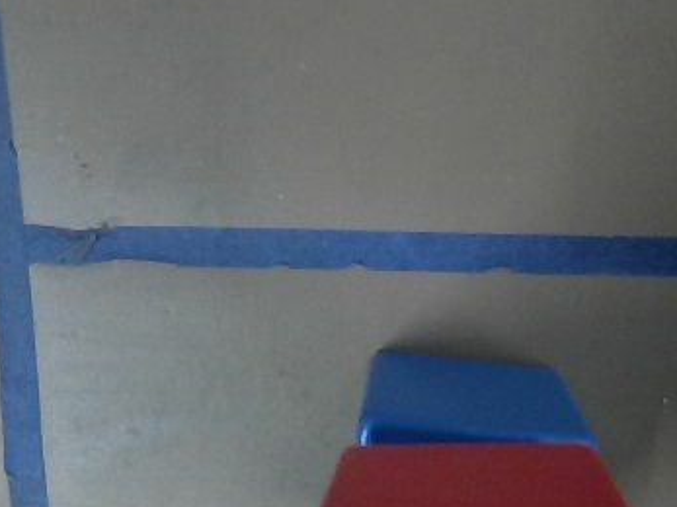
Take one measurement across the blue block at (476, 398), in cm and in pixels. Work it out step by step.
Real size ≈ 4.9 cm
Endpoints: (366, 397), (577, 400)
Size in the image = sqrt((577 - 366)^2 + (400 - 397)^2) = 211 px
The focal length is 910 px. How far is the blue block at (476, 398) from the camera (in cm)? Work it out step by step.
Depth = focal length * real size / size in the image = 910 * 4.9 / 211 = 21.1 cm
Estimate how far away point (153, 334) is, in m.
0.23
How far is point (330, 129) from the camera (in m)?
0.22
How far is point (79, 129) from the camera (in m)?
0.22
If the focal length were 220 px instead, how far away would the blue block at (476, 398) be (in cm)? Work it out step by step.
Depth = focal length * real size / size in the image = 220 * 4.9 / 211 = 5.1 cm
